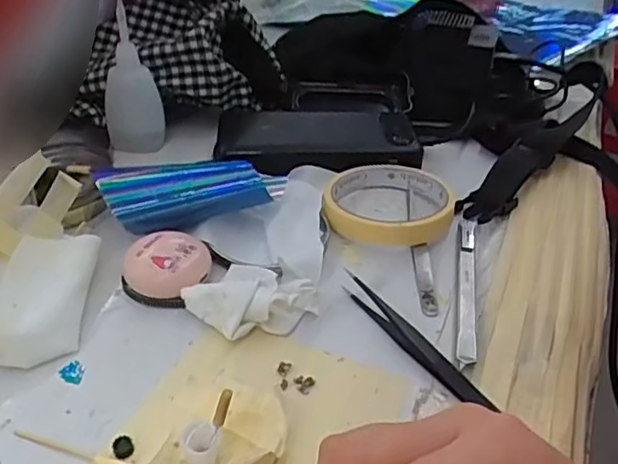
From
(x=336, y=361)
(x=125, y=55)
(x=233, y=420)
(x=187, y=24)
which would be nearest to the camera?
(x=233, y=420)

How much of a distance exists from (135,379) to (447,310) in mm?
176

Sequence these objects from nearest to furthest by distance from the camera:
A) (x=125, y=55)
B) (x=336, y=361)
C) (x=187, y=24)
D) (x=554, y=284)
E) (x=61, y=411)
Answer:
(x=61, y=411), (x=336, y=361), (x=554, y=284), (x=125, y=55), (x=187, y=24)

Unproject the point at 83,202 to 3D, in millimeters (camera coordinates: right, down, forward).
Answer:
(-147, -19, 397)

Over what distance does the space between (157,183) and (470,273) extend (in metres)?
0.200

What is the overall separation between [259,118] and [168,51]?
0.288 feet

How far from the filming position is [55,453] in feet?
0.874

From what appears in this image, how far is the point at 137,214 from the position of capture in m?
0.377

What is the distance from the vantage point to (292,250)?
1.218 ft

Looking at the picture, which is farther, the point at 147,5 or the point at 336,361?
the point at 147,5

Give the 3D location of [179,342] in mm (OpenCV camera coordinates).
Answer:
(-69, 59, 323)

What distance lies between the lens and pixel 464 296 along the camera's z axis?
1.161ft

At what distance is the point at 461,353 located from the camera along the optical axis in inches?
12.54

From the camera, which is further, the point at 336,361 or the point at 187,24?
the point at 187,24

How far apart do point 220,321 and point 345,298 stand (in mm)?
75

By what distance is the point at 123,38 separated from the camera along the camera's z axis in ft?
1.442

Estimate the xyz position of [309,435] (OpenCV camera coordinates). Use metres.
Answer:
(0.000, 0.093, 0.279)

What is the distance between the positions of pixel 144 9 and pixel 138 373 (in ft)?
1.117

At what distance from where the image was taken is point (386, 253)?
1.269 ft

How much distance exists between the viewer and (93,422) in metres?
0.280

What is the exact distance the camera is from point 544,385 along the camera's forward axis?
308mm

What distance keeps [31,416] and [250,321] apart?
0.112 metres

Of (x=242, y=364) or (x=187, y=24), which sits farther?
(x=187, y=24)
